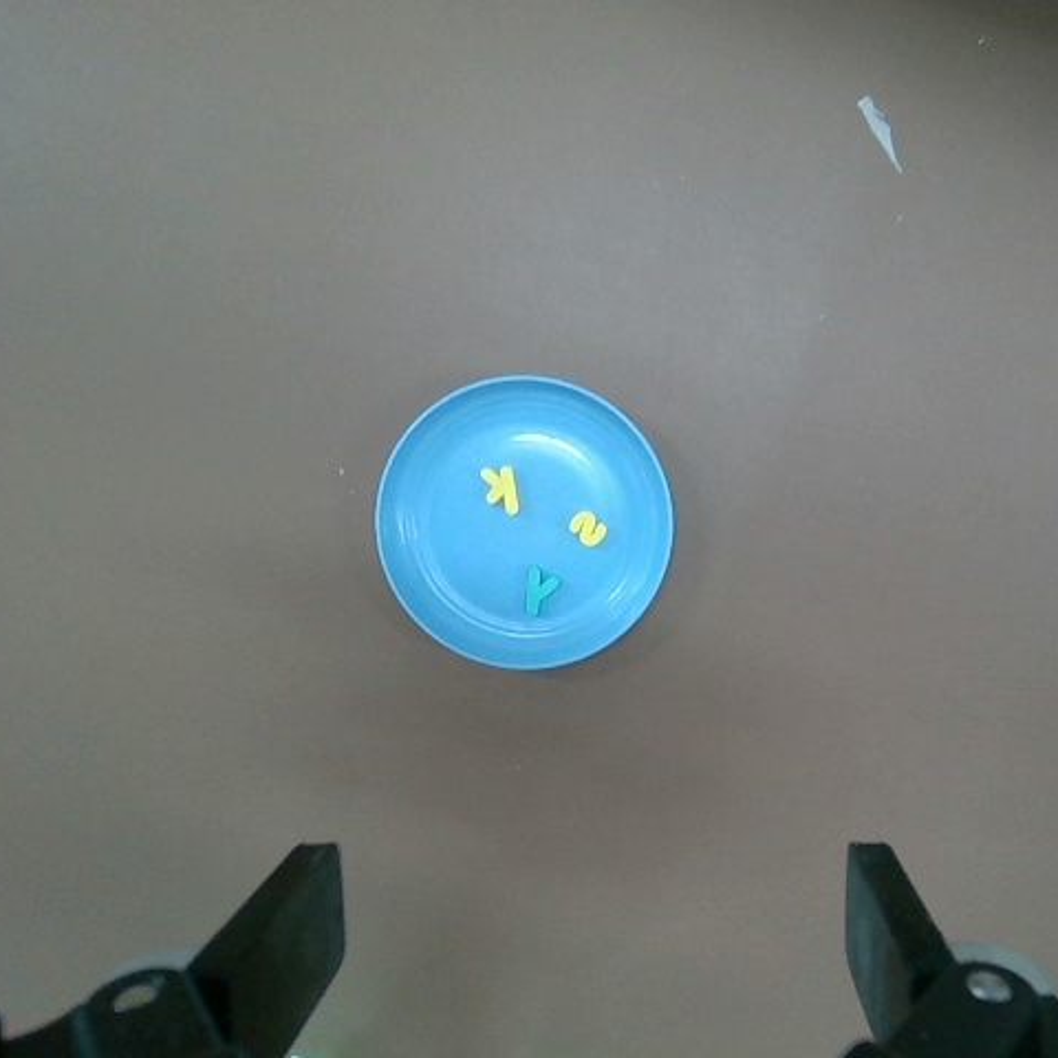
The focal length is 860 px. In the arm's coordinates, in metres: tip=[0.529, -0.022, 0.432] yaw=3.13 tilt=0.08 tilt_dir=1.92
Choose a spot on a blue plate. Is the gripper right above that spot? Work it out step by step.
Blue plate: at (527, 563)
Where the gripper would land: (617, 526)
Error right in the image ≈ -0.064 m
Error up in the image ≈ -0.024 m
Image right, in the arm's axes = (cos(yaw), sin(yaw)) = (cos(3.13), sin(3.13)) = (-1.000, 0.012)
Image up, in the arm's axes = (-sin(yaw), cos(yaw)) = (-0.012, -1.000)
Move = error right * image right + error up * image up = -0.064 * (-1.000, 0.012) + (-0.024) * (-0.012, -1.000) = (0.064, 0.023) m
New position = tip + move = (0.529, -0.022) + (0.064, 0.023) = (0.593, 0.001) m
Length of the move = sqrt(0.064^2 + 0.023^2) = 0.068 m
Lined up (within 0.02 m)? 0.068 >= 0.02, so no
